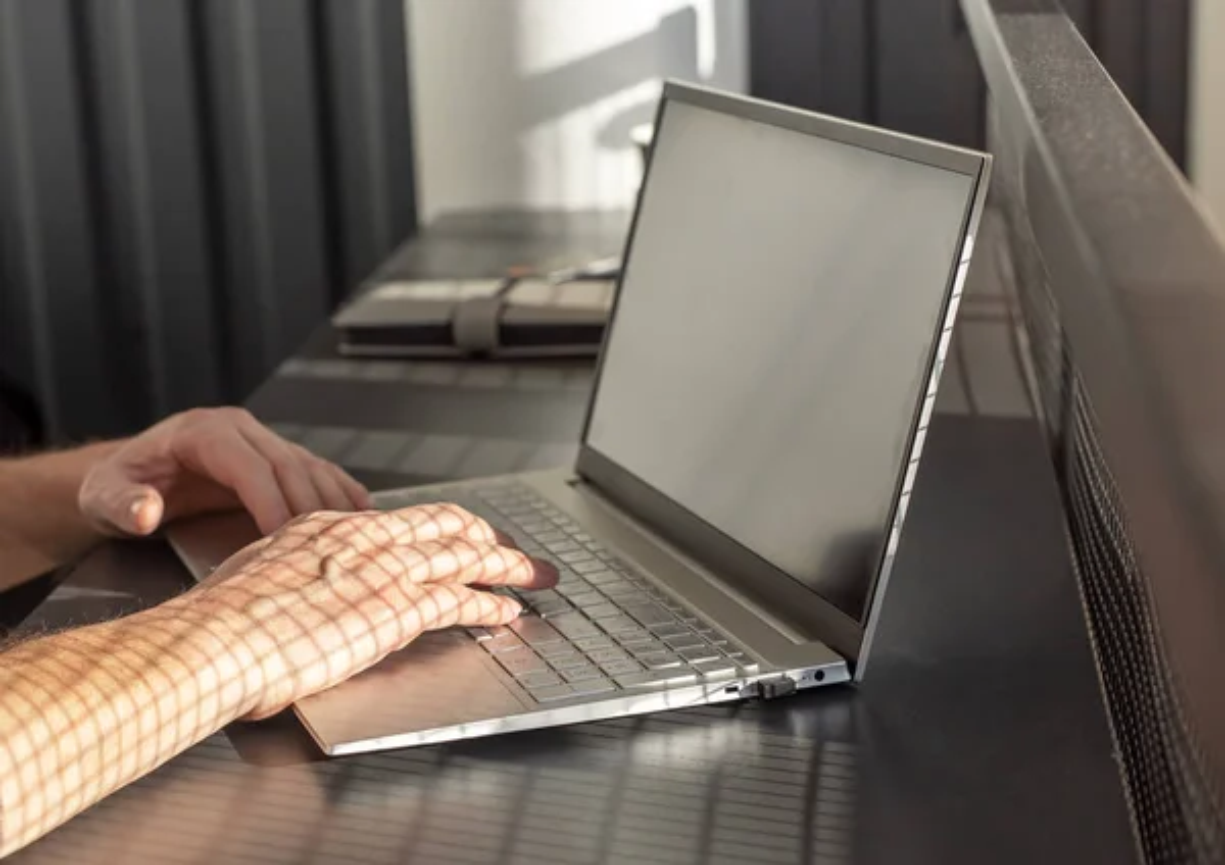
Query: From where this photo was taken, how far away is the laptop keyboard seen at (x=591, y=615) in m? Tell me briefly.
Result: The depth is 1.37 m.
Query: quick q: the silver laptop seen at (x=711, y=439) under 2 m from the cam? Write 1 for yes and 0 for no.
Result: 1
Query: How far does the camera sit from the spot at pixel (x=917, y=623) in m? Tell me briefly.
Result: Somewhere near 1.37 m.
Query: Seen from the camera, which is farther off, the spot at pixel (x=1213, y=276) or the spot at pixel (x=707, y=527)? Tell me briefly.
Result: I think the spot at pixel (x=707, y=527).
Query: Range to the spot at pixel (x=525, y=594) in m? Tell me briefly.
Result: I'd estimate 1.40 m.
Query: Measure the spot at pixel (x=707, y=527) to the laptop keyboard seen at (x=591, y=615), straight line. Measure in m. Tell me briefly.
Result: About 0.09 m.
